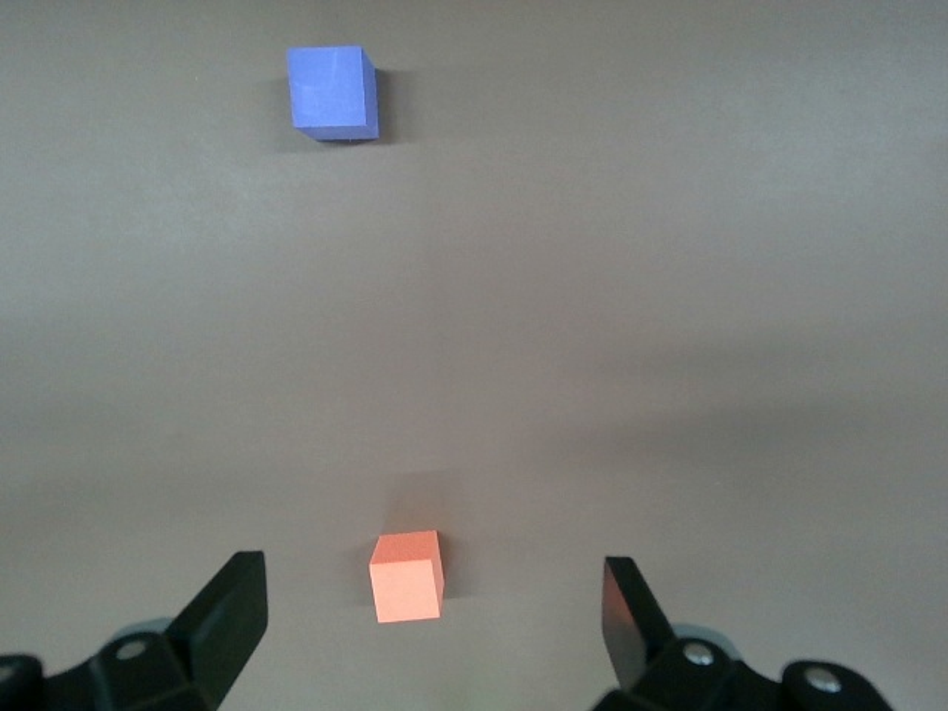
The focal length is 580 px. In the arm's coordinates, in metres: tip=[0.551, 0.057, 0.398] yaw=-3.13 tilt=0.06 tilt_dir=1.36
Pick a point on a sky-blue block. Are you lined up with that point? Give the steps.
Sky-blue block: pixel (334, 102)
Going straight down, the gripper lands at: (467, 348)
Error right in the image ≈ -0.103 m
Error up in the image ≈ 0.212 m
Image right, in the arm's axes = (cos(yaw), sin(yaw)) = (cos(-3.13), sin(-3.13)) = (-1.000, -0.012)
Image up, in the arm's axes = (-sin(yaw), cos(yaw)) = (0.012, -1.000)
Move = error right × image right + error up × image up = -0.103 × (-1.000, -0.012) + 0.212 × (0.012, -1.000) = (0.106, -0.211) m
New position = tip + move = (0.551, 0.057) + (0.106, -0.211) = (0.657, -0.154) m
Distance to move = √(0.106² + (-0.211)²) = 0.236 m
Lined up (within 0.02 m)? 0.236 ≥ 0.02, so no
